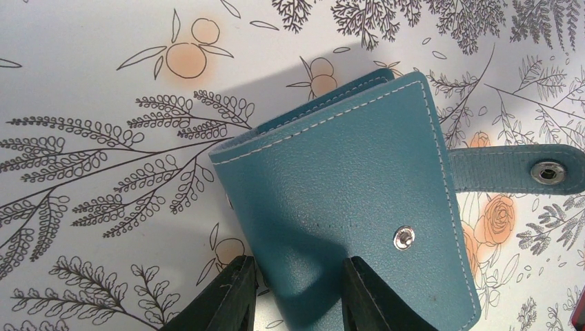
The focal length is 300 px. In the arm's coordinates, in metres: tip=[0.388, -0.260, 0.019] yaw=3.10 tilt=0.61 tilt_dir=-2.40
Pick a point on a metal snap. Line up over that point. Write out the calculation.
Metal snap: pixel (547, 172)
Going straight down, the gripper lands at: (299, 272)
Offset right in the image ≈ 0.074 m
Offset up in the image ≈ 0.030 m
Image right, in the arm's axes = (cos(yaw), sin(yaw)) = (cos(3.10), sin(3.10)) = (-0.999, 0.042)
Image up, in the arm's axes = (-sin(yaw), cos(yaw)) = (-0.042, -0.999)
Move = offset right · image right + offset up · image up = 0.074 · (-0.999, 0.042) + 0.030 · (-0.042, -0.999) = (-0.075, -0.027) m
Target = tip + move = (0.388, -0.260) + (-0.075, -0.027) = (0.313, -0.287) m
Length of the move = √((-0.075)² + (-0.027)²) = 0.080 m
Already lined up (within 0.02 m)? 0.080 ≥ 0.02, so no
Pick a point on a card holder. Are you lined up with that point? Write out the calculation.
Card holder: pixel (340, 182)
Going straight down, the gripper lands at: (299, 272)
Offset right in the image ≈ 0.010 m
Offset up in the image ≈ 0.028 m
Image right, in the arm's axes = (cos(yaw), sin(yaw)) = (cos(3.10), sin(3.10)) = (-0.999, 0.042)
Image up, in the arm's axes = (-sin(yaw), cos(yaw)) = (-0.042, -0.999)
Move = offset right · image right + offset up · image up = 0.010 · (-0.999, 0.042) + 0.028 · (-0.042, -0.999) = (-0.011, -0.028) m
Target = tip + move = (0.388, -0.260) + (-0.011, -0.028) = (0.377, -0.288) m
Length of the move = √((-0.011)² + (-0.028)²) = 0.030 m
Lined up (within 0.02 m)? 0.030 ≥ 0.02, so no
